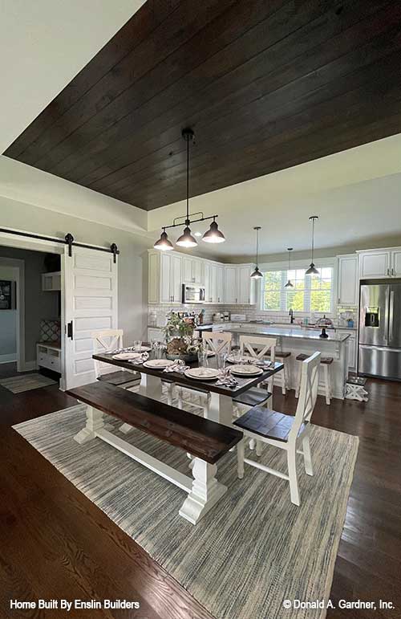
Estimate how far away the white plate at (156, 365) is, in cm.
258.6
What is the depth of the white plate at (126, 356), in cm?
290.4
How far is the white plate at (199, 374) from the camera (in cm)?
227.1
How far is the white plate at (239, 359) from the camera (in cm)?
276.4
